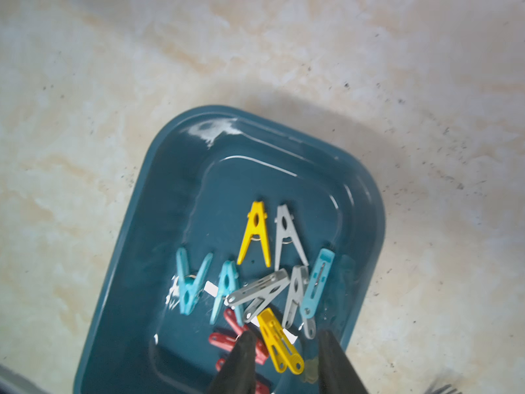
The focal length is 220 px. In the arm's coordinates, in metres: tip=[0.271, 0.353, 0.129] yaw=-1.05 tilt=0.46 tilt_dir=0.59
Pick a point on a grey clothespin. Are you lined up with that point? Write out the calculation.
Grey clothespin: at (287, 231)
Spot straight below the gripper: (293, 262)
Error right in the image ~ -0.007 m
Error up in the image ~ 0.027 m
Image right, in the arm's axes = (cos(yaw), sin(yaw)) = (cos(-1.05), sin(-1.05)) = (0.498, -0.867)
Image up, in the arm's axes = (-sin(yaw), cos(yaw)) = (0.867, 0.498)
Move = error right * image right + error up * image up = -0.007 * (0.498, -0.867) + 0.027 * (0.867, 0.498) = (0.020, 0.020) m
Target = tip + move = (0.271, 0.353) + (0.020, 0.020) = (0.291, 0.373) m
Length of the move = sqrt(0.020**2 + 0.020**2) = 0.028 m
Lined up (within 0.02 m)? 0.028 >= 0.02, so no
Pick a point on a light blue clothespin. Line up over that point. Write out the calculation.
Light blue clothespin: at (191, 285)
Spot straight below the gripper: (293, 262)
Error right in the image ~ -0.093 m
Error up in the image ~ -0.019 m
Image right, in the arm's axes = (cos(yaw), sin(yaw)) = (cos(-1.05), sin(-1.05)) = (0.498, -0.867)
Image up, in the arm's axes = (-sin(yaw), cos(yaw)) = (0.867, 0.498)
Move = error right * image right + error up * image up = -0.093 * (0.498, -0.867) + (-0.019) * (0.867, 0.498) = (-0.063, 0.071) m
Target = tip + move = (0.271, 0.353) + (-0.063, 0.071) = (0.208, 0.424) m
Length of the move = sqrt((-0.063)**2 + 0.071**2) = 0.095 m
Lined up before moving (within 0.02 m)? 0.095 >= 0.02, so no
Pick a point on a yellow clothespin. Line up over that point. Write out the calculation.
Yellow clothespin: at (284, 356)
Spot straight below the gripper: (293, 262)
Error right in the image ~ -0.006 m
Error up in the image ~ -0.074 m
Image right, in the arm's axes = (cos(yaw), sin(yaw)) = (cos(-1.05), sin(-1.05)) = (0.498, -0.867)
Image up, in the arm's axes = (-sin(yaw), cos(yaw)) = (0.867, 0.498)
Move = error right * image right + error up * image up = -0.006 * (0.498, -0.867) + (-0.074) * (0.867, 0.498) = (-0.067, -0.032) m
Target = tip + move = (0.271, 0.353) + (-0.067, -0.032) = (0.204, 0.321) m
Length of the move = sqrt((-0.067)**2 + (-0.032)**2) = 0.074 m
Lined up before moving (within 0.02 m)? 0.074 >= 0.02, so no
